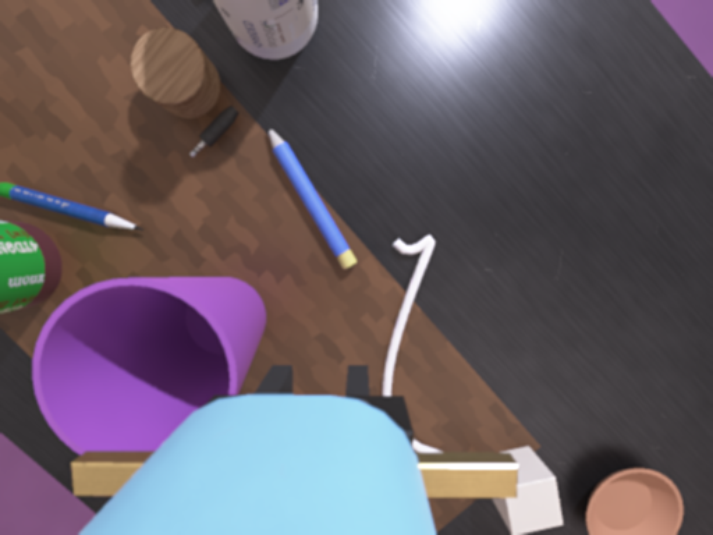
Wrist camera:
### Estimate the gripper-frame move that brings the fingertips to the plug. Use centimetres.
Left 8 cm, up 13 cm, forward 11 cm.

### How far is the pen located at x=63, y=206 from the end effector fingertips (centimetres)?
23 cm.

### move needed by the fingertips to reach the marker located at x=311, y=201, gripper frame
Use centimetres.
Left 2 cm, up 8 cm, forward 11 cm.

### lateral/vertical alignment correction for the block
Use centimetres.
Right 14 cm, down 12 cm.

### how far up or down should you move the gripper, in its own frame, to line up on the cylinder (centimetres)?
Up 16 cm.

### From the jaws, how far left or right is the cylinder (centimetres)?
Left 10 cm.

